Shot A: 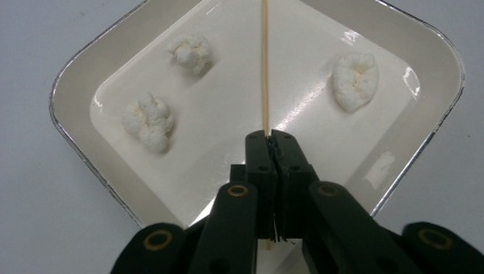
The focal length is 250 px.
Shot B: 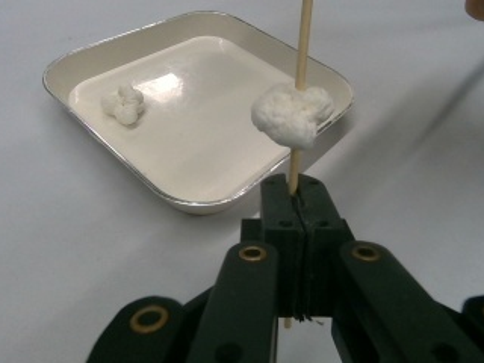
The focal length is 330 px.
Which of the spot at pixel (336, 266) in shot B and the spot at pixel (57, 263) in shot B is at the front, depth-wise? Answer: the spot at pixel (336, 266) in shot B
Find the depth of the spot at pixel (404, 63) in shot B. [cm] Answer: 27.8 centimeters
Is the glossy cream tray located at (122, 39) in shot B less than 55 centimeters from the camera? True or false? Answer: true
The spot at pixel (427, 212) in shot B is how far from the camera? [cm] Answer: 17.6 centimeters
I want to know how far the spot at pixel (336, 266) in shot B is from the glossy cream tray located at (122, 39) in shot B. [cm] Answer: 21.8 centimeters
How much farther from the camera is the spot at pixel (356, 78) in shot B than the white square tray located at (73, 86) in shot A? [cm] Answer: 13.1 centimeters
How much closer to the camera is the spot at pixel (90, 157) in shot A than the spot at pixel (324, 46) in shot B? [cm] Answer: 17.7 centimeters
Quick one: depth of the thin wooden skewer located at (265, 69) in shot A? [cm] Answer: 13.3 centimeters
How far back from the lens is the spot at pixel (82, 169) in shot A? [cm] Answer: 12.3 centimeters
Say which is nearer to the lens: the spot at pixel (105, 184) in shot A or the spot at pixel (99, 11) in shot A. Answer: the spot at pixel (105, 184) in shot A
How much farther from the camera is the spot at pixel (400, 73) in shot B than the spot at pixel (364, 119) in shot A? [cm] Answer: 14.7 centimeters
